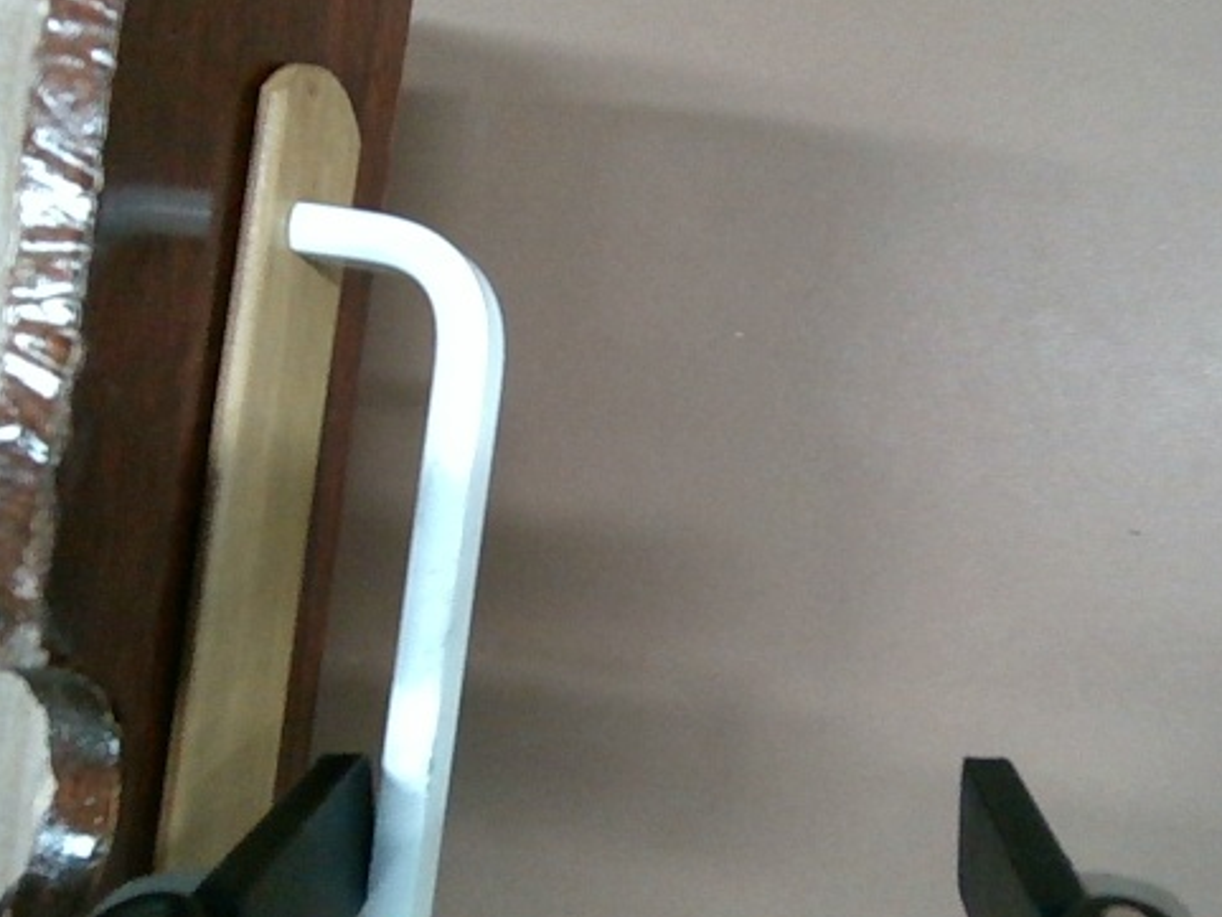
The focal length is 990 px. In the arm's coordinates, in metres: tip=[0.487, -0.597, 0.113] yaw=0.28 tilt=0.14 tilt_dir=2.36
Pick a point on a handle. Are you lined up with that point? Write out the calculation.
Handle: at (448, 577)
Spot straight below the gripper: (727, 668)
Error right in the picture ≈ -0.026 m
Error up in the picture ≈ 0.042 m
Picture right, in the arm's axes = (cos(yaw), sin(yaw)) = (cos(0.28), sin(0.28)) = (0.961, 0.276)
Picture up, in the arm's axes = (-sin(yaw), cos(yaw)) = (-0.276, 0.961)
Move = error right × picture right + error up × picture up = -0.026 × (0.961, 0.276) + 0.042 × (-0.276, 0.961) = (-0.037, 0.033) m
Goal = tip + move = (0.487, -0.597) + (-0.037, 0.033) = (0.450, -0.564) m
Length of the move = √((-0.037)² + 0.033²) = 0.050 m
Lined up (within 0.02 m)? 0.050 ≥ 0.02, so no
